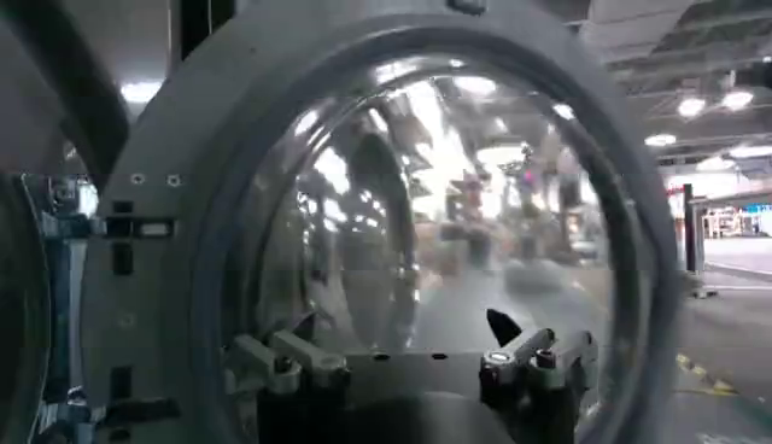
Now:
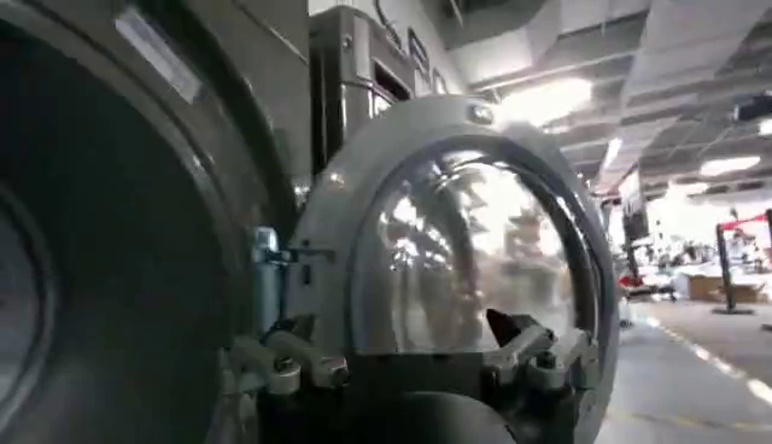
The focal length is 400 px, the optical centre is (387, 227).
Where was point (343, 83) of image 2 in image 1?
out of view
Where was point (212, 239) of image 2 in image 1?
out of view
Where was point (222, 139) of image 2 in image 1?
out of view
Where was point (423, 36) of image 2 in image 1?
out of view
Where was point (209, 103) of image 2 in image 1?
out of view
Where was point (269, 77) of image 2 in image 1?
out of view
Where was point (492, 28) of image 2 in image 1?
out of view
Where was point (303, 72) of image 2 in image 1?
out of view
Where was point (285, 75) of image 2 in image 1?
out of view
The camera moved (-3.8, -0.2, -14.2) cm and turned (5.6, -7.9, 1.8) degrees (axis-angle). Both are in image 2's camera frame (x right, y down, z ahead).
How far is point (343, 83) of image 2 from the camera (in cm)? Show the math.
Match in image 1: out of view, so can't triangulate
Depth by eye ≈ 60.1 cm
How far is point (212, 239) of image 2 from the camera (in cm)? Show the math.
Match in image 1: out of view, so can't triangulate
Depth by eye ≈ 38.3 cm
